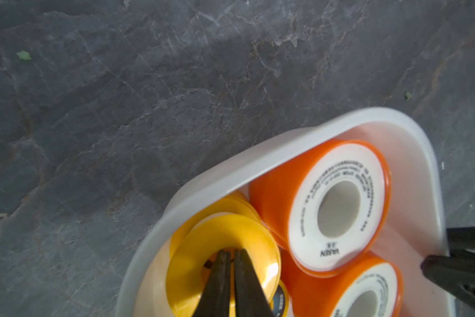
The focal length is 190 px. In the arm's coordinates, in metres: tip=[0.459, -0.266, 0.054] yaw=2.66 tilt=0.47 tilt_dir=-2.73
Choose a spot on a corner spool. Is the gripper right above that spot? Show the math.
Corner spool: at (190, 260)
Where the gripper would land: (231, 257)
Gap right in the image ≈ -0.020 m
Gap up in the image ≈ 0.004 m
Image right, in the arm's axes = (cos(yaw), sin(yaw)) = (cos(2.66), sin(2.66)) = (-0.886, 0.463)
Image up, in the arm's axes = (-sin(yaw), cos(yaw)) = (-0.463, -0.886)
Move = gap right * image right + gap up * image up = -0.020 * (-0.886, 0.463) + 0.004 * (-0.463, -0.886) = (0.016, -0.013) m
Target = tip + move = (0.459, -0.266) + (0.016, -0.013) = (0.475, -0.279) m
Length of the move = sqrt(0.016^2 + (-0.013)^2) = 0.021 m
Lined up (within 0.02 m)? 0.021 >= 0.02, so no
